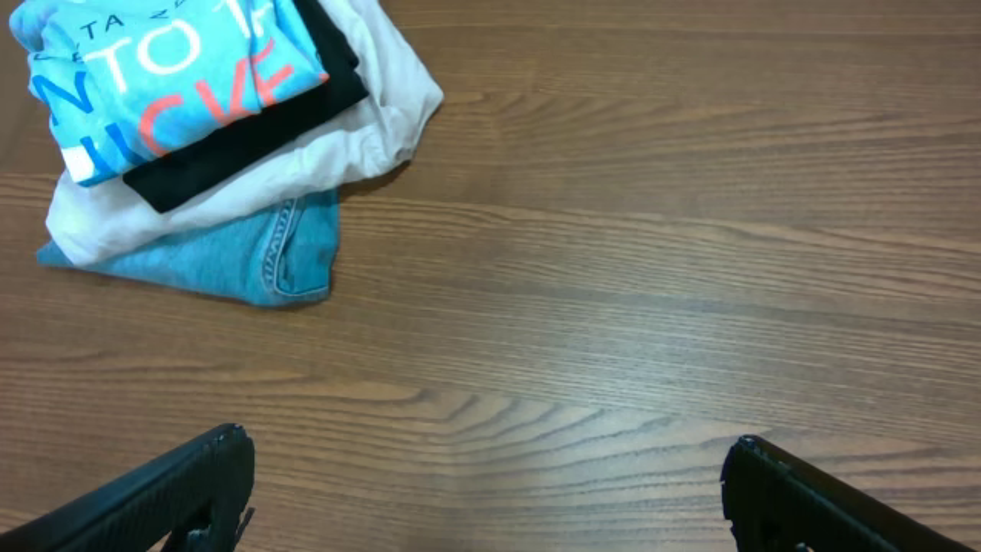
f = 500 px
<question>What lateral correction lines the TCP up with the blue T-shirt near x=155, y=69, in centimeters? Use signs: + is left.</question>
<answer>21.2</answer>
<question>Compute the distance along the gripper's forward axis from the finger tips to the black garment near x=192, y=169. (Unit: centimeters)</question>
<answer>28.4</answer>
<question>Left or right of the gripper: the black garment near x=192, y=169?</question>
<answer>left</answer>
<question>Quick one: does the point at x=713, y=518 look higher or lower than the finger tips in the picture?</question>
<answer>lower</answer>
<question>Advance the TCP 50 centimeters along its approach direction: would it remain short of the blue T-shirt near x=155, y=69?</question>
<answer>nope</answer>
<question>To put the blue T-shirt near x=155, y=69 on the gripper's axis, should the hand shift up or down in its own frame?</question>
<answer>up</answer>
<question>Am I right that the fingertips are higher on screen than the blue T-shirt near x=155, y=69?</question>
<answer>nope</answer>
